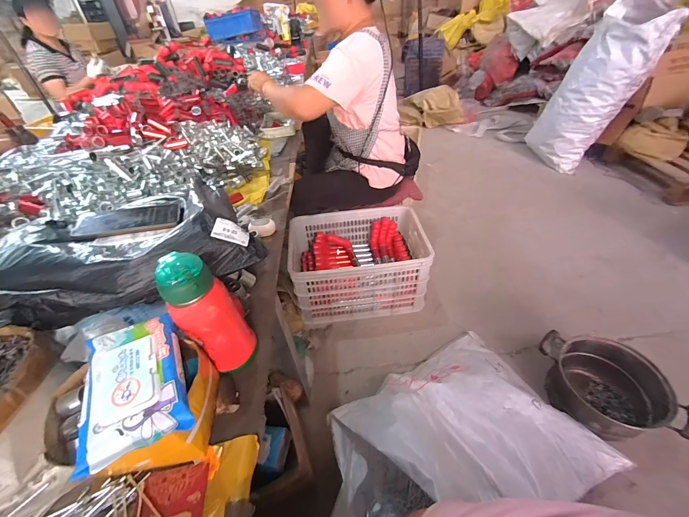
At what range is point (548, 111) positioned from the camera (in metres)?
2.182

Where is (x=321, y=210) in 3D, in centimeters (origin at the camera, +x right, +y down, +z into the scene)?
(-10.1, -21.2, 138.8)

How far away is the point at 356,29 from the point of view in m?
1.105

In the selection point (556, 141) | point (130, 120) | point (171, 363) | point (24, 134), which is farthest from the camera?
point (556, 141)

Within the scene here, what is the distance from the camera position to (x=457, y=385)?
3.098 ft

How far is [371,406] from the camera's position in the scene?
2.731 feet

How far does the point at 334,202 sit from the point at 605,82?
1881 mm

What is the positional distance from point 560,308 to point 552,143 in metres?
1.466

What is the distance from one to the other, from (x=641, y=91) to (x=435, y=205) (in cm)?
157.2

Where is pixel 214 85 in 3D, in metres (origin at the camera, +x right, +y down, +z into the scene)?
(-0.660, -0.880, 1.592)

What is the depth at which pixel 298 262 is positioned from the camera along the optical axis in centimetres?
135.6

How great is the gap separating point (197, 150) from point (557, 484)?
139.1cm

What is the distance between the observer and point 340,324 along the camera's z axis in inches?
47.51

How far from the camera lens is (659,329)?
1303 millimetres

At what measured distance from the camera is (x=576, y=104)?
201.4 cm

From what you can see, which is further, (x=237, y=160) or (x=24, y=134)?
(x=24, y=134)

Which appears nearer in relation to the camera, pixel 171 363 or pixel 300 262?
pixel 171 363

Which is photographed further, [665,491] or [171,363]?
[665,491]

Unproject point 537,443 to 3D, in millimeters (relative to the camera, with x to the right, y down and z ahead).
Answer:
(508, 487, 825)

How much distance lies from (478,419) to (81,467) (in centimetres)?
87.3

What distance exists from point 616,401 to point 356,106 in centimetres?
130.7

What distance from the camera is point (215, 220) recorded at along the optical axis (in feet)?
1.705

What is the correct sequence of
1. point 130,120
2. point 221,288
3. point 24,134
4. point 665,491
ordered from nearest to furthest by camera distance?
1. point 221,288
2. point 665,491
3. point 130,120
4. point 24,134
